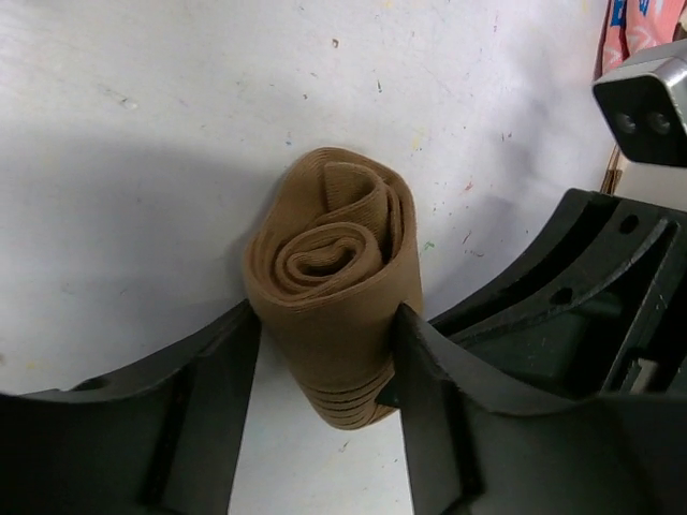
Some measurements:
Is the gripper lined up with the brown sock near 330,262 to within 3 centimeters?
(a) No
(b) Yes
(b)
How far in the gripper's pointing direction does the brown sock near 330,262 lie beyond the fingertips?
0.6 centimeters
